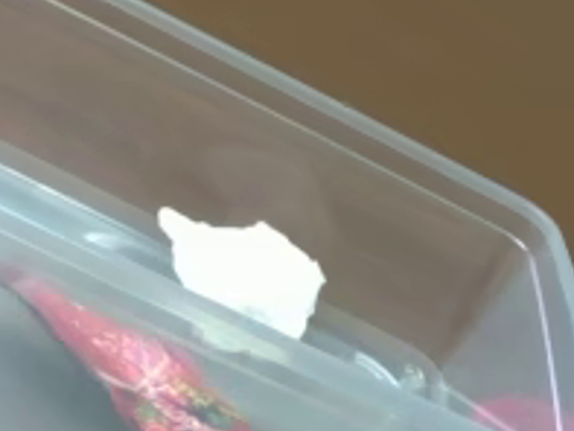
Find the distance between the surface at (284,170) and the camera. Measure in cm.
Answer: 41.8
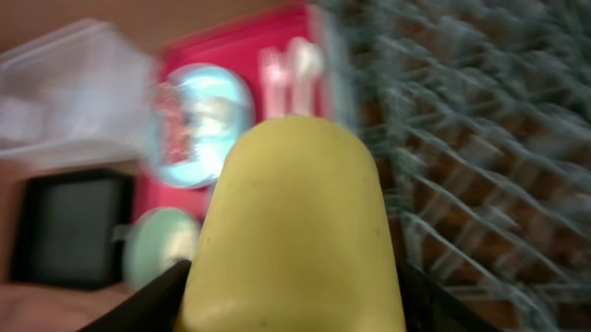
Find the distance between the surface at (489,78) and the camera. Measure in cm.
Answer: 29.8
